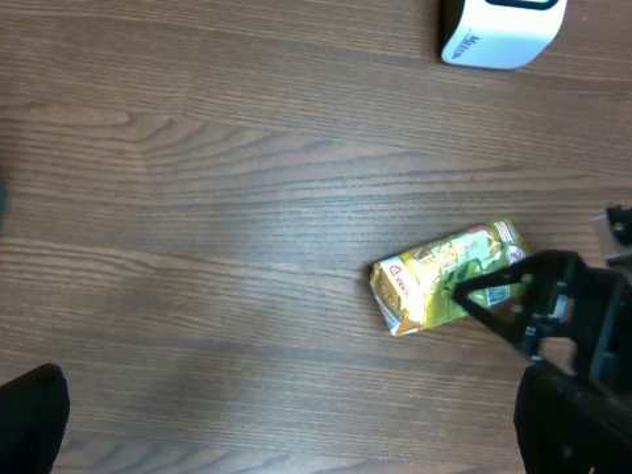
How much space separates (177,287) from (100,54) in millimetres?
222

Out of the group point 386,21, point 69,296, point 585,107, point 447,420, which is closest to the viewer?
point 69,296

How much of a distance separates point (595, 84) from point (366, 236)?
0.288 m

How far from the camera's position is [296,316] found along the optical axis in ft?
1.247

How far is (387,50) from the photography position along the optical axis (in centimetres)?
41.8

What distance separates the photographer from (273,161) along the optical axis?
38.9cm

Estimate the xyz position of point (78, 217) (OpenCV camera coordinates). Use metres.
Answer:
(-0.206, -0.017, 0.356)

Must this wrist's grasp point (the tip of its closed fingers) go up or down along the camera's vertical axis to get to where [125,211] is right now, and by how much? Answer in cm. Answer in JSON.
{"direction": "up", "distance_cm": 5.7}

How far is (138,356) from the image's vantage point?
0.355 metres

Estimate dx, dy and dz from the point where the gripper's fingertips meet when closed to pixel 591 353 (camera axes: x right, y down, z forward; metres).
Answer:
(0.164, 0.032, 0.158)

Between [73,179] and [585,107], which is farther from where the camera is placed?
[585,107]

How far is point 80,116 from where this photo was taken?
0.364 metres

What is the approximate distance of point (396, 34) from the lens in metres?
0.421

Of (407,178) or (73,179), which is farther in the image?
(407,178)

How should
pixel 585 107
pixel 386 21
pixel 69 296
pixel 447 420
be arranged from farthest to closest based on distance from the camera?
pixel 585 107, pixel 386 21, pixel 447 420, pixel 69 296

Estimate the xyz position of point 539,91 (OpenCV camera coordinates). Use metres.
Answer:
(0.221, -0.145, 0.441)

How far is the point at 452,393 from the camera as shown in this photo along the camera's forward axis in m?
0.398

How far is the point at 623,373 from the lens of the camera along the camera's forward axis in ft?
0.856

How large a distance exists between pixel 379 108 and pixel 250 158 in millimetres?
132

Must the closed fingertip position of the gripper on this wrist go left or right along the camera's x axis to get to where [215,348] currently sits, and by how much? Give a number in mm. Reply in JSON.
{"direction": "left", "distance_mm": 80}

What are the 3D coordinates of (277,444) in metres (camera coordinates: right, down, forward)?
(-0.034, 0.180, 0.368)

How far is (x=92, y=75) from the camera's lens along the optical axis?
0.369 m

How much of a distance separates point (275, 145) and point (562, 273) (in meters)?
0.247

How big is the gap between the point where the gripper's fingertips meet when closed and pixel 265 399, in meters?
0.297

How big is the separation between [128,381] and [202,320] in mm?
80

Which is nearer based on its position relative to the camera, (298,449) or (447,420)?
(298,449)

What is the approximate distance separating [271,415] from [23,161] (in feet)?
1.017
